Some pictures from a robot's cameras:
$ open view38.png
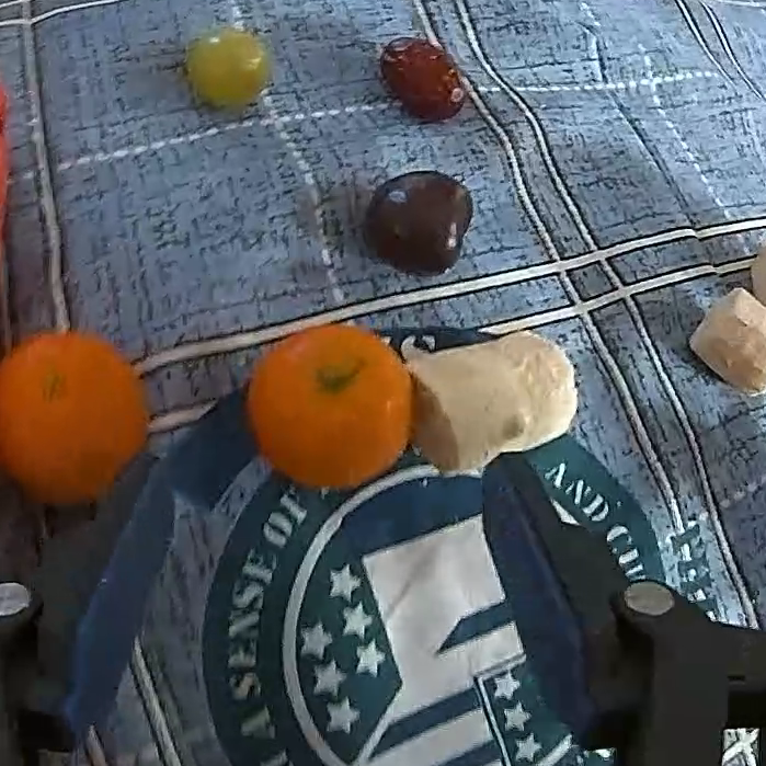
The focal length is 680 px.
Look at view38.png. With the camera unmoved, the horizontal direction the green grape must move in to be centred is right.
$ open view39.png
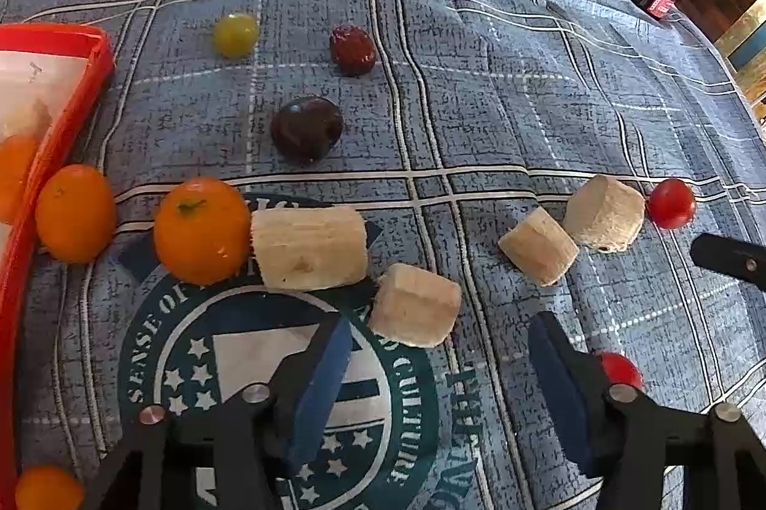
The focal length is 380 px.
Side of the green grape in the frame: left.
